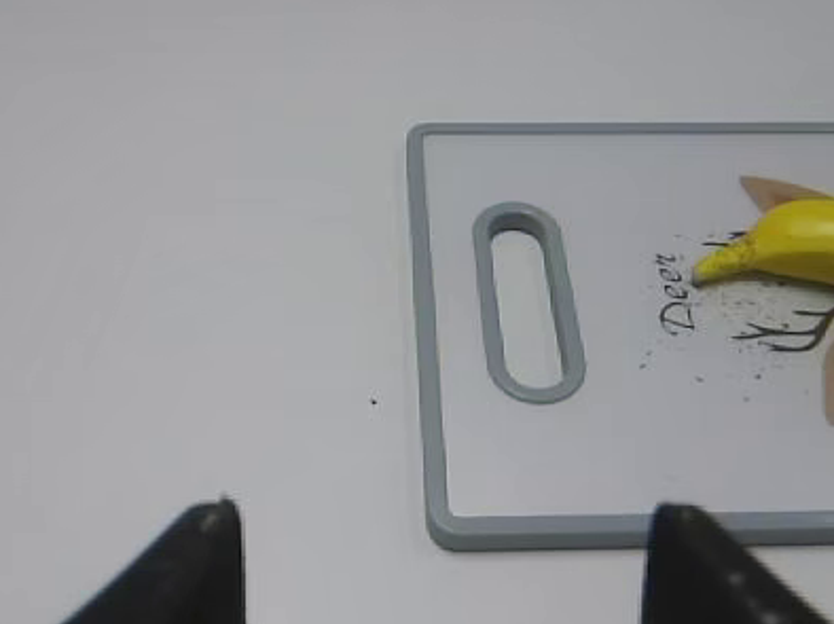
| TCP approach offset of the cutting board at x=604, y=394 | 27.5 cm |
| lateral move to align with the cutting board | right 6.8 cm |
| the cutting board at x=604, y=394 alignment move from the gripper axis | right 6.8 cm / down 10.5 cm |
